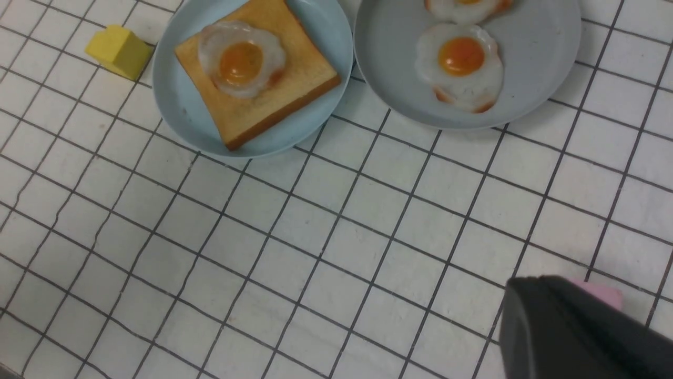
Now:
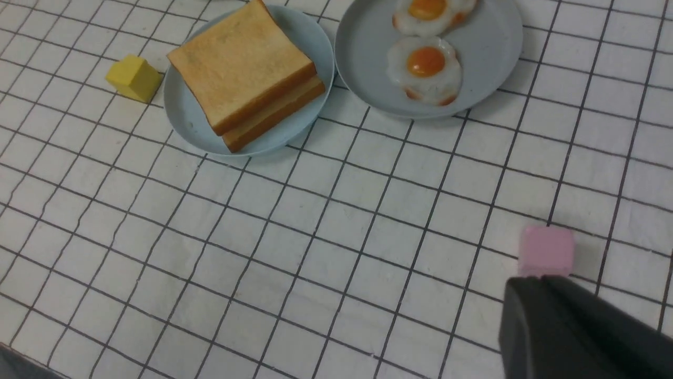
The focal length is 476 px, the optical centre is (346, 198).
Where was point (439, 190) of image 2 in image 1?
[467, 218]
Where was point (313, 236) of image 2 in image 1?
[319, 258]
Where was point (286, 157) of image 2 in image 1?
[292, 160]
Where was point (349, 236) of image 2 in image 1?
[360, 262]
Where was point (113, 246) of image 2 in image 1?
[95, 248]
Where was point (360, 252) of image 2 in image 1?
[371, 283]
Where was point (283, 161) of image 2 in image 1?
[288, 165]
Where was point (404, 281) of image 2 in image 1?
[418, 323]
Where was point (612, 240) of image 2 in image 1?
[661, 297]
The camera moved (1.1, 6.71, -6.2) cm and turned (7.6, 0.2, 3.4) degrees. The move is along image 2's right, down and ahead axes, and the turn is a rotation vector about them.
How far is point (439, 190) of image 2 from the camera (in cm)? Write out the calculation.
Match in image 1: (467, 218)
Lens distortion: small
Without the rotation = (467, 218) rotated by (-7.6, -0.2, -3.4) degrees = (470, 275)
Disparity in y = 275 - 190 = 85 px
Pixels from centre = 275 - 198 = 77 px
Depth = (focal length × move down - pixels from centre × move ahead) / disparity = (476 × 6.71 - 77 × (-6.2)) / 85 = (3193.96 - (-477.4)) / 85 = 3671.36 / 85 = 43.2 cm
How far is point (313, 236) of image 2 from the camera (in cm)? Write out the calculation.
Match in image 1: (319, 258)
Lens distortion: small
Without the rotation = (319, 258) rotated by (-7.6, -0.2, -3.4) degrees = (322, 325)
Disparity in y = 325 - 236 = 89 px
Pixels from centre = 325 - 198 = 127 px
Depth = (focal length × move down - pixels from centre × move ahead) / disparity = (476 × 6.71 - 127 × (-6.2)) / 89 = (3193.96 - (-787.4)) / 89 = 3981.36 / 89 = 44.7 cm
